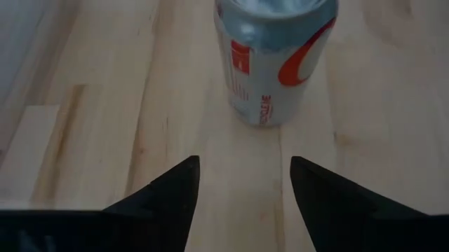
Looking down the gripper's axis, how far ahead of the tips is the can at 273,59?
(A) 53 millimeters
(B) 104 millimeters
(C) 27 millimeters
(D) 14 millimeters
(C)
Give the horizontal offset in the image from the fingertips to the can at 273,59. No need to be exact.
right: 14 millimeters
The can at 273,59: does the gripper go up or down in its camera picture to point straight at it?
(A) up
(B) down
(A)
